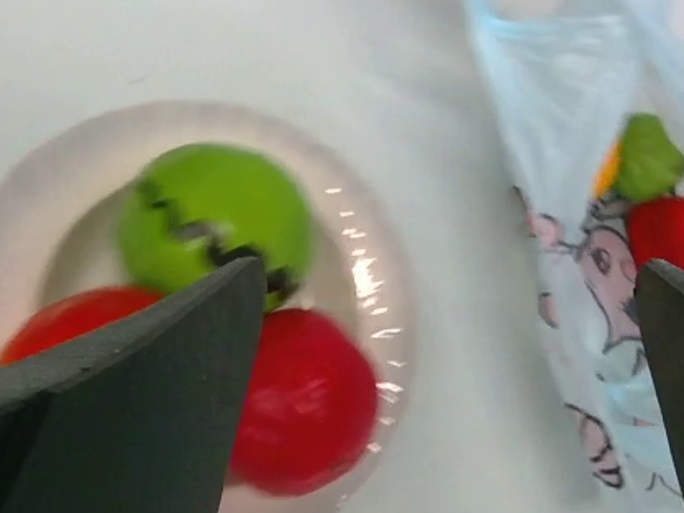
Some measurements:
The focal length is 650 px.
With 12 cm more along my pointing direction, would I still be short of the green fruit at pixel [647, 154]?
yes
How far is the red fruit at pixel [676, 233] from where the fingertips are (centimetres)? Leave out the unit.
41.9
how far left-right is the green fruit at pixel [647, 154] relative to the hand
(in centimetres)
right: 17.1
